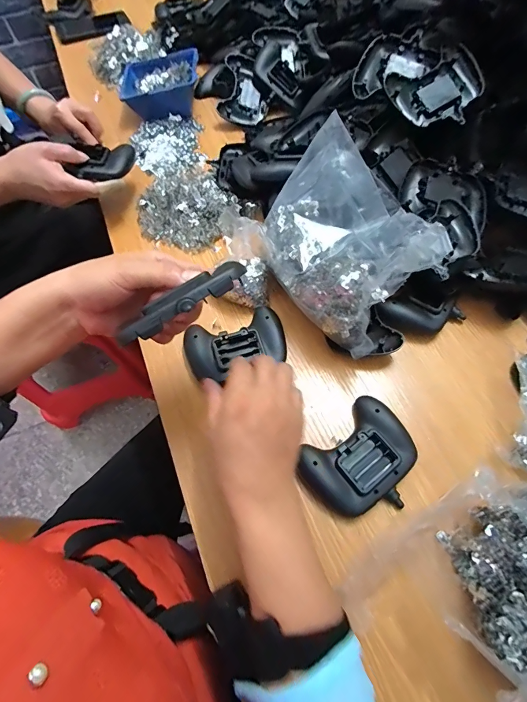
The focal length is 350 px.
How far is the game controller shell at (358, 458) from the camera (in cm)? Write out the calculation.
Edges: (317, 499), (404, 426)
Real size ≈ 11.9 cm
Size in the image = sqrt((404 - 317)^2 + (499 - 426)^2) = 114 px
Distance from the camera = focal length * real size / size in the image = 350 * 11.9 / 114 = 36.5 cm
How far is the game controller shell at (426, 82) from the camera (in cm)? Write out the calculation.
Edges: (369, 44), (481, 96)
Real size ≈ 16.9 cm
Size in the image = sqrt((481 - 369)^2 + (96 - 44)^2) = 123 px
Distance from the camera = focal length * real size / size in the image = 350 * 16.9 / 123 = 48.1 cm
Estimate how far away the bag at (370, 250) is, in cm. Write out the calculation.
Edges: (313, 138), (440, 265)
Real size ≈ 20.5 cm
Size in the image = sqrt((440 - 313)^2 + (265 - 138)^2) = 180 px
Distance from the camera = focal length * real size / size in the image = 350 * 20.5 / 180 = 39.9 cm
